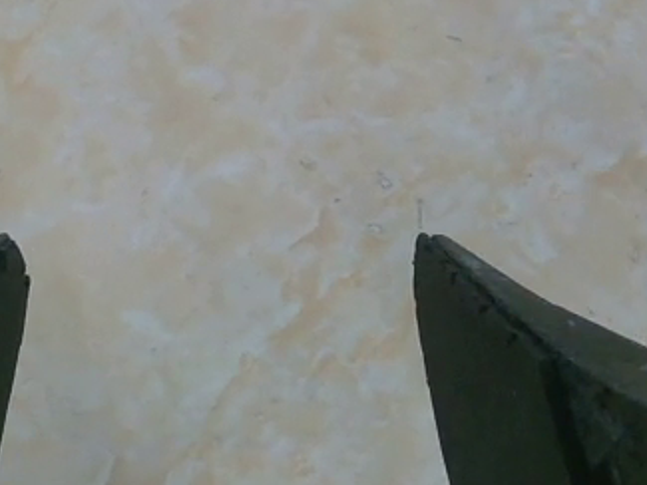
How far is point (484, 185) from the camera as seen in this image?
385 mm

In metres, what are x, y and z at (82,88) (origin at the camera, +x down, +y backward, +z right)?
(-0.084, -0.409, -0.132)

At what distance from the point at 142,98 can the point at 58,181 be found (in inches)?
2.49

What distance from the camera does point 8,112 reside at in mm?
404

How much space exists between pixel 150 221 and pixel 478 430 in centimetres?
28.6

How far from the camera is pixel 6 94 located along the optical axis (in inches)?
16.08

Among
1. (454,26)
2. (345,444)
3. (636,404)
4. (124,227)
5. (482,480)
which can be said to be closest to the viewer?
(636,404)

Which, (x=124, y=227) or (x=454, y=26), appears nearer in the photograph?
(x=124, y=227)

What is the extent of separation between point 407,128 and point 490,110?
0.140 feet

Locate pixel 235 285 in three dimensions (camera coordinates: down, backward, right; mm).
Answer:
(20, -370, -42)

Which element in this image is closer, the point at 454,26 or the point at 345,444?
the point at 345,444

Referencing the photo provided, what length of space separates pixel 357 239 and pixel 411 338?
52 millimetres

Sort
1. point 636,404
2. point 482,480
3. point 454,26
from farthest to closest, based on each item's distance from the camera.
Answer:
1. point 454,26
2. point 482,480
3. point 636,404

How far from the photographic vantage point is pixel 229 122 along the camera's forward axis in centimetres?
40.0

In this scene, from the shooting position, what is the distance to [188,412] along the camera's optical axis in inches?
13.79

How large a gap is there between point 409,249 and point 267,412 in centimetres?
9.9

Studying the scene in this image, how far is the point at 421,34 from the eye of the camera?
1.364 feet

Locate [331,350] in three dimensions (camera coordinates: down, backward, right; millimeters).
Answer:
(48, -359, 3)

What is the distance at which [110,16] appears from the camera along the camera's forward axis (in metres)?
0.425

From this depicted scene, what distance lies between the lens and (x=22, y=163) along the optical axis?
39.3cm

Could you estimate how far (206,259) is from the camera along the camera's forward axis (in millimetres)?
374

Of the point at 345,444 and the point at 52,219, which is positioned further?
the point at 52,219

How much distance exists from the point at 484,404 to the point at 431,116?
0.297 m
